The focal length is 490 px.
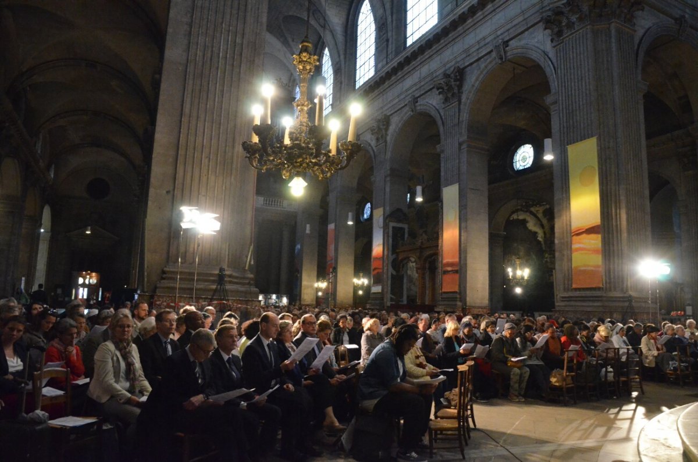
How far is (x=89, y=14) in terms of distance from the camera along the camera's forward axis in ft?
50.1

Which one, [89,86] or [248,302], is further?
[89,86]

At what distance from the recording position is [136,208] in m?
27.8

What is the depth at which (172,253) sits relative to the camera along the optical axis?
8672mm

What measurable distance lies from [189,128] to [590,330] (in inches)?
344

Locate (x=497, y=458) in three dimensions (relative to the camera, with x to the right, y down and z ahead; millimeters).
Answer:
(1356, 2089, 4457)

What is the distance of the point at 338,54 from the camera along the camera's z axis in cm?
2428

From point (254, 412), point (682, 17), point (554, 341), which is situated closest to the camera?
point (254, 412)

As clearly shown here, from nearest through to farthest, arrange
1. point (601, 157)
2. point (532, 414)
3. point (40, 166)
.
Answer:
point (532, 414), point (601, 157), point (40, 166)

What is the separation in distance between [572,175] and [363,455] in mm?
10009

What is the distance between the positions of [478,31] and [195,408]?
50.1 ft

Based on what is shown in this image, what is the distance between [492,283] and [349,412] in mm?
19066

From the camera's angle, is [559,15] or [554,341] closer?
[554,341]

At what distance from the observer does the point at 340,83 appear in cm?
2438

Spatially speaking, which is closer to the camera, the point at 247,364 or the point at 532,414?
the point at 247,364

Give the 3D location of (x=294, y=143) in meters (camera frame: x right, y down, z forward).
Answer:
(-1.00, -1.58, 8.82)

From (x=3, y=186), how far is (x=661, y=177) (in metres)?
27.9

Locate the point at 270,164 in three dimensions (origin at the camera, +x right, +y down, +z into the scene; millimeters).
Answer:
(-1473, -1239, 9094)

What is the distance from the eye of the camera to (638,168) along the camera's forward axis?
1156 cm

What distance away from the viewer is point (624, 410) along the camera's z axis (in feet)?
22.5

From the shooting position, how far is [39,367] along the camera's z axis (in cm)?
378

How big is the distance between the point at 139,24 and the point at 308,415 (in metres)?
14.9

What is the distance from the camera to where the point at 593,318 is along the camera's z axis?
10992 mm
